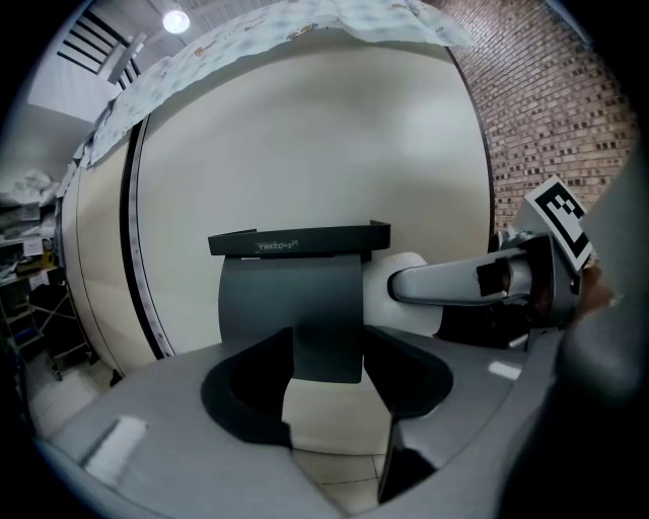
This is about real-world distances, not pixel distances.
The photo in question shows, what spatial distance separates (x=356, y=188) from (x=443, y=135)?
176mm

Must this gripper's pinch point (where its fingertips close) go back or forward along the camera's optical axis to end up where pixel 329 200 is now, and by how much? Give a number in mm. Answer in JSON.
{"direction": "forward", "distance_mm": 100}

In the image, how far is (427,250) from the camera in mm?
206

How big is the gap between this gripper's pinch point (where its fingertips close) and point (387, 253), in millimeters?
145

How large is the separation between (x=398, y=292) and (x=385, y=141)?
8.35 inches

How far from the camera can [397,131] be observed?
0.580 feet

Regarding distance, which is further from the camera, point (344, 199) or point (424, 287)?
point (344, 199)

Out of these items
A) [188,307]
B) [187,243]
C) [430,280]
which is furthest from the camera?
[188,307]

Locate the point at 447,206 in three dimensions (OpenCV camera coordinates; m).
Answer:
(0.184, -0.077, 0.189)

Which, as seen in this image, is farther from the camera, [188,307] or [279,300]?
[188,307]

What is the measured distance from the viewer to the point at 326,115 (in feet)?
0.606

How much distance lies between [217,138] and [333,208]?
0.266m

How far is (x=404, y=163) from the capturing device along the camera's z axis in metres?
0.186

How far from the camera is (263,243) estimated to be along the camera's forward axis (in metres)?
0.124

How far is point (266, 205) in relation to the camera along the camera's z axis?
0.727 feet

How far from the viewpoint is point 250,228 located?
0.232 m

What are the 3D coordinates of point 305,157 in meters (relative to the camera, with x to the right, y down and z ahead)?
(-0.029, -0.147, 0.201)

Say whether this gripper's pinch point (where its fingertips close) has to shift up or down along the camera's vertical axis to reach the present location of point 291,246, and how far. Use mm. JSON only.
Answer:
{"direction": "up", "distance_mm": 62}

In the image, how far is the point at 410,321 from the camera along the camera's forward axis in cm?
11.1

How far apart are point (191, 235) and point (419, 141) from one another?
44.5cm

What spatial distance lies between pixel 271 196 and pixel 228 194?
0.085 metres

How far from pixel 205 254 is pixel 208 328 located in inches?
7.66

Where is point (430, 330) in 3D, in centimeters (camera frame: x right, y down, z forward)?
(9.2, 6.5, 11.1)

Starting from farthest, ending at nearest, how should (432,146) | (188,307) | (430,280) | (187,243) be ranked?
(188,307) → (187,243) → (432,146) → (430,280)

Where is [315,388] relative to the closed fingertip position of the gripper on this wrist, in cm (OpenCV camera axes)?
(-3.0, 24.8, 17.5)

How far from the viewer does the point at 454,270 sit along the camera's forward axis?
8.4 centimetres

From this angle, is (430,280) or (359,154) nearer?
(430,280)
